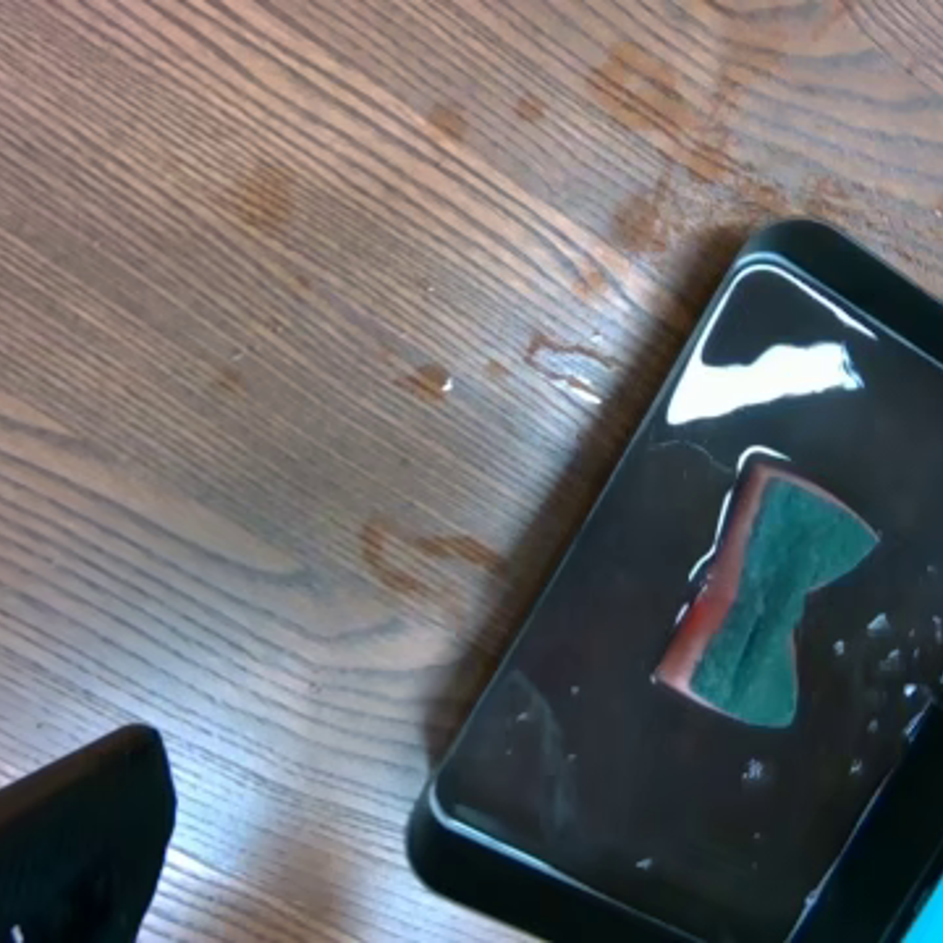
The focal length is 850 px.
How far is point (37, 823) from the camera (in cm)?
7.2
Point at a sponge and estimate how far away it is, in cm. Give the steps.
Location: (795, 538)
Opposite edges: (716, 707), (819, 487)
Apparent size = √((819 - 716)² + (707 - 487)²) = 243 px
Real size ≈ 9.8 cm
Distance from the camera = focal length × real size / apparent size = 850 × 9.8 / 243 = 34.3 cm
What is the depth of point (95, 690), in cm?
30.9
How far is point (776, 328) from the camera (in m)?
0.328
